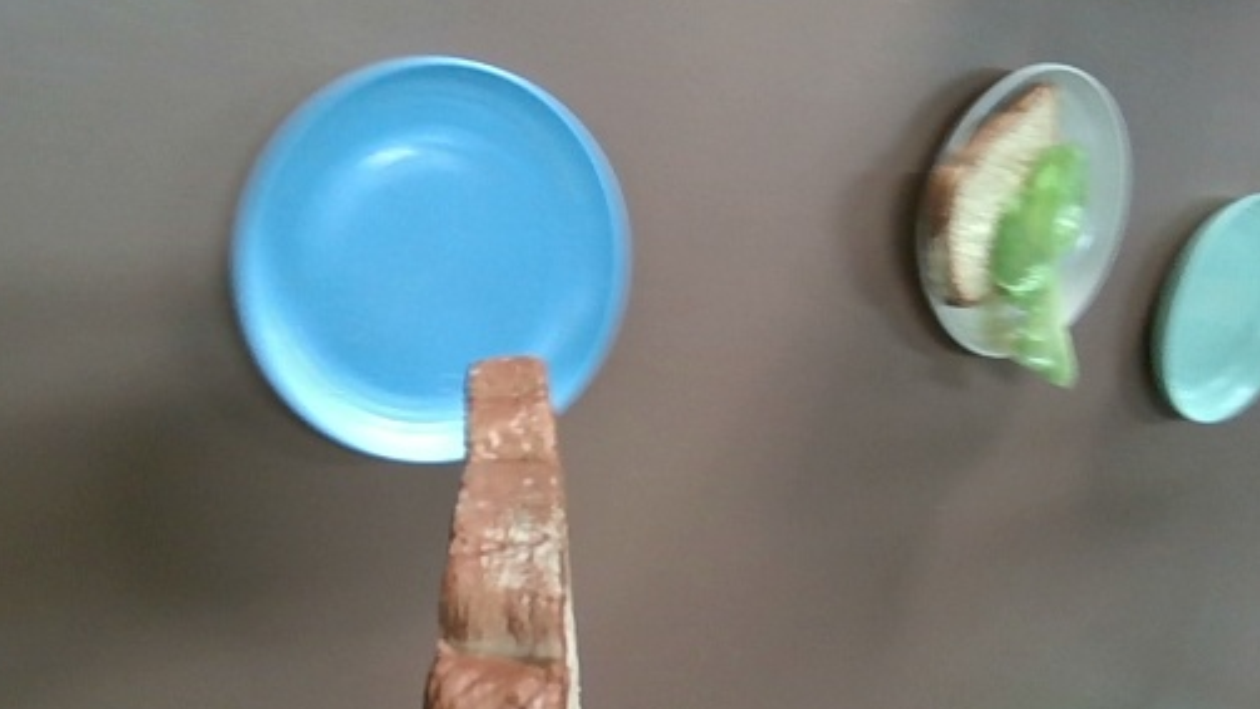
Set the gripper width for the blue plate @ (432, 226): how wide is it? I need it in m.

It measures about 0.201 metres.

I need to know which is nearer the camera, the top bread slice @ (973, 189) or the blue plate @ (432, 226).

The blue plate is the nearer one.

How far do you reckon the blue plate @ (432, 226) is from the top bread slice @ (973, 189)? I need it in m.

Straight line: 0.341 metres.

